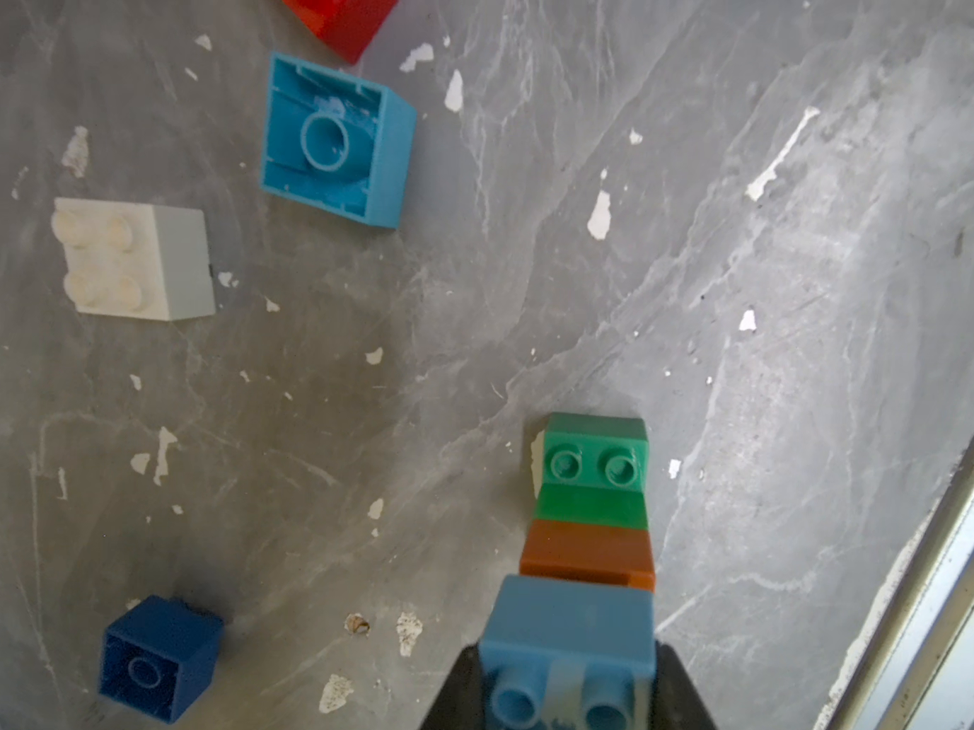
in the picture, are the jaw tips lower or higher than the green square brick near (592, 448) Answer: Lower
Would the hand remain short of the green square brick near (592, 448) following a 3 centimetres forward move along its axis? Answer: Yes
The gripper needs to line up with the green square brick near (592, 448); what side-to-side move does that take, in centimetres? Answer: right: 1.0
